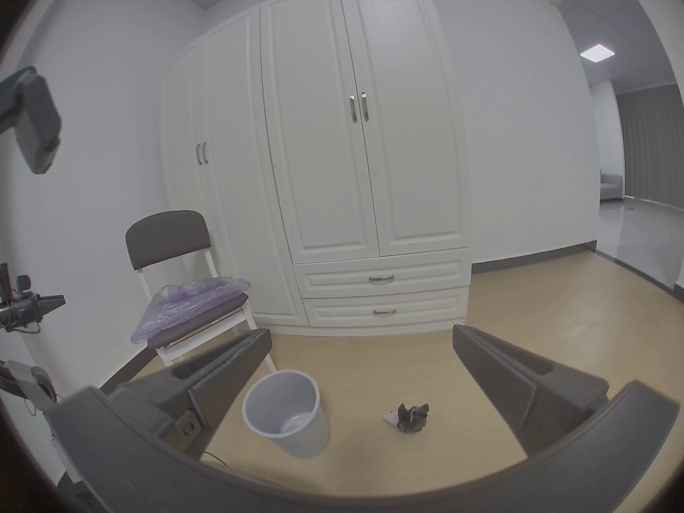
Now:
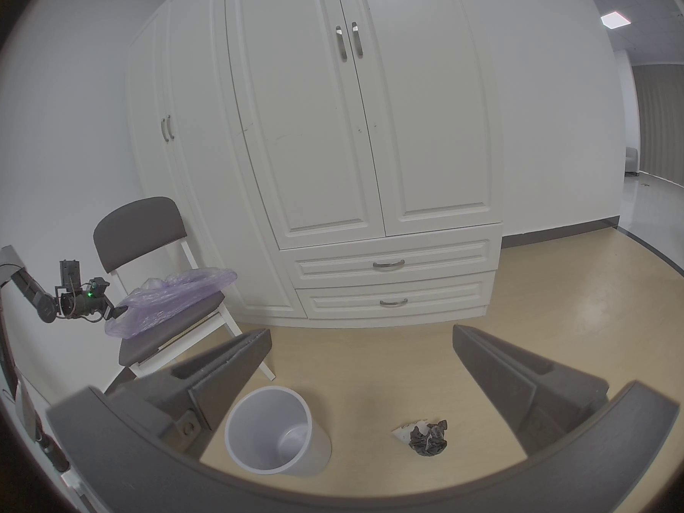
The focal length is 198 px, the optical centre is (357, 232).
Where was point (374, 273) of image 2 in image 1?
[369, 285]
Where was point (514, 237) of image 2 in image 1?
[493, 263]
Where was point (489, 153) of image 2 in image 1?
[459, 194]
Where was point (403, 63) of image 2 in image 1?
[398, 127]
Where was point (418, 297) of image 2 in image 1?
[405, 308]
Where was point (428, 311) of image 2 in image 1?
[413, 320]
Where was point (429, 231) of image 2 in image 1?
[413, 252]
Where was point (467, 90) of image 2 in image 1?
[444, 147]
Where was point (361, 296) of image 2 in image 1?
[358, 306]
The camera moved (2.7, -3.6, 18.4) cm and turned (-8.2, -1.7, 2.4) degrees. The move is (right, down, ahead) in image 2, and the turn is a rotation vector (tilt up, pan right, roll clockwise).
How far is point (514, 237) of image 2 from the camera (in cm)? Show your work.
Match in image 1: (493, 263)
Lens distortion: too large to triangulate
Estimated depth ~ 113.2 cm
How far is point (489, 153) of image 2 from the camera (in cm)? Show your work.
Match in image 1: (459, 194)
Lens distortion: too large to triangulate
Estimated depth ~ 49.6 cm
